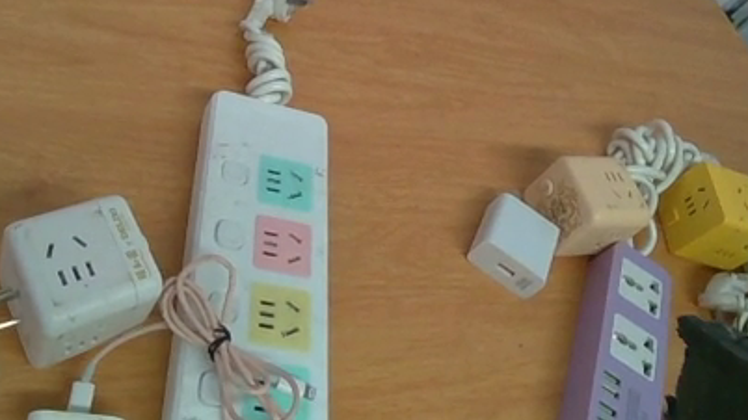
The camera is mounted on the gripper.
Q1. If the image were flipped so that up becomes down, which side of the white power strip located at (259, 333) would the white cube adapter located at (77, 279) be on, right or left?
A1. Left

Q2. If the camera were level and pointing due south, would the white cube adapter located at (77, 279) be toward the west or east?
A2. East

